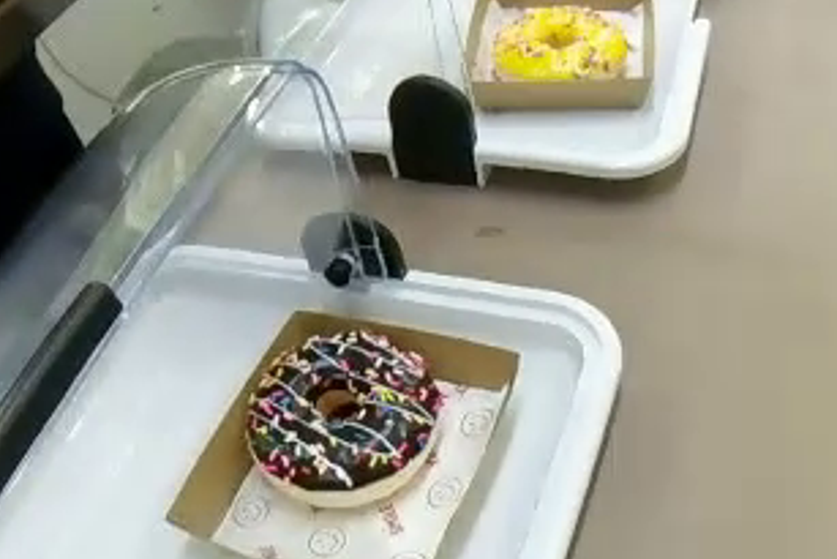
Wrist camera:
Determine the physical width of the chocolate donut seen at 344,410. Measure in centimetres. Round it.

9 centimetres, roughly.

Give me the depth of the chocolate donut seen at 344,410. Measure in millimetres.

Estimated at 474 millimetres.

